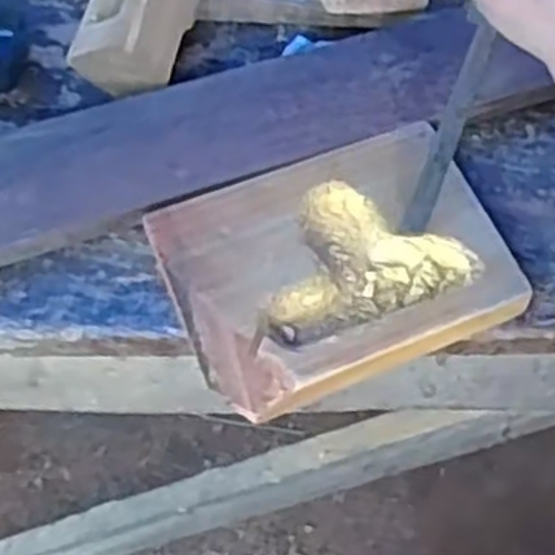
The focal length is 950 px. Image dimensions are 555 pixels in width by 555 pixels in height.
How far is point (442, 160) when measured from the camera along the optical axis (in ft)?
1.258

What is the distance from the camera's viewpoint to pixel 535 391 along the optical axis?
507 millimetres

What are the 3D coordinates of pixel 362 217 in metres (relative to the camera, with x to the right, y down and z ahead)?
(0.040, -0.028, 0.437)

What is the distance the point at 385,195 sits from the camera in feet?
1.427

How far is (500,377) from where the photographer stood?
501 millimetres

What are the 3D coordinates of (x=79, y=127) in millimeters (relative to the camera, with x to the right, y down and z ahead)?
(-92, -71, 459)

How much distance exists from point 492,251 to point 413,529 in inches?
28.07

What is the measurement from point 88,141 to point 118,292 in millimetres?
74

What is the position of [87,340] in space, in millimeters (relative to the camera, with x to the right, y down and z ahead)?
(-83, 28, 438)

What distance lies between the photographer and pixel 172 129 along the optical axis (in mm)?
462

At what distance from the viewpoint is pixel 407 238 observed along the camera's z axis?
428 millimetres

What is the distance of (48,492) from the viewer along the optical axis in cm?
112.1

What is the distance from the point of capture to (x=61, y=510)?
110.9cm

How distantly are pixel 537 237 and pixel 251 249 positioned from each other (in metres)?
0.138

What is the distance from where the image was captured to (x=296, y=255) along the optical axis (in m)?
0.421

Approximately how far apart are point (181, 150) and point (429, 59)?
5.19 inches
